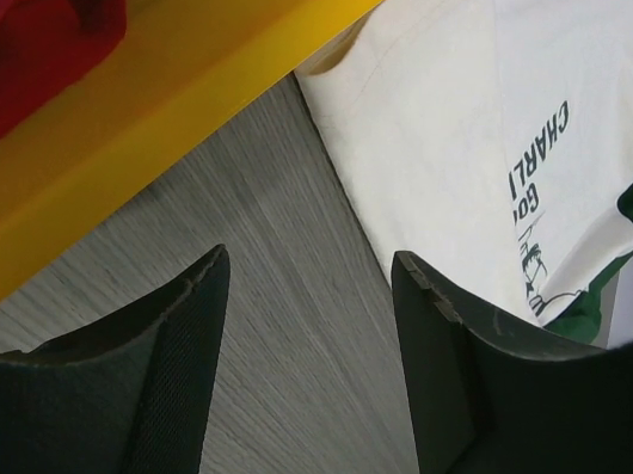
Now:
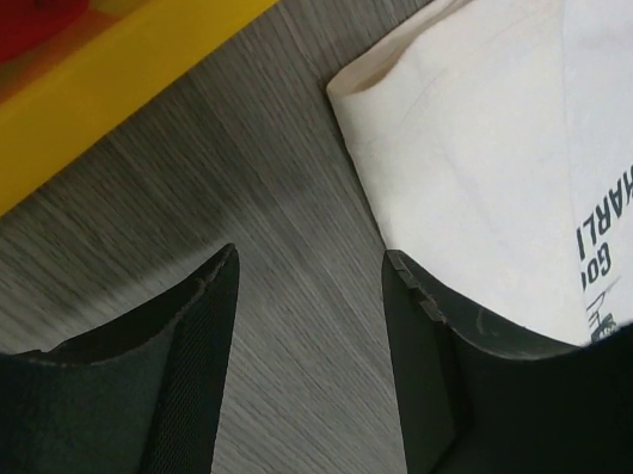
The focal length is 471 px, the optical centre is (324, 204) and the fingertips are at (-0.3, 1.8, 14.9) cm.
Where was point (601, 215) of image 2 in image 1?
[529, 159]
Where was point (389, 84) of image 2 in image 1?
[348, 61]
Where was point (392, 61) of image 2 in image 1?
[350, 40]
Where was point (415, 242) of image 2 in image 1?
[374, 198]
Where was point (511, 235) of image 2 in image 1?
[453, 184]
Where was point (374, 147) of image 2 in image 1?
[336, 119]
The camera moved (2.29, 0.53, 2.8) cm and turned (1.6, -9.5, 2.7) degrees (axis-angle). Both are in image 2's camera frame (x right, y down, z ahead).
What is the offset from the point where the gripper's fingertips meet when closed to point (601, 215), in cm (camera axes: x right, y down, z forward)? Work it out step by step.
Same point in image 1: (529, 159)
Lens distortion: too large to triangulate
Depth by eye ≈ 31.3 cm
Right of the camera ≈ 18.6 cm
Down from the camera ≈ 0.7 cm
Offset = (right, down, depth) − fingertips = (18.6, 0.7, 31.3) − (-0.3, 1.8, 14.9) = (18.9, -1.1, 16.4) cm
Would closing now pinch that exact spot? no
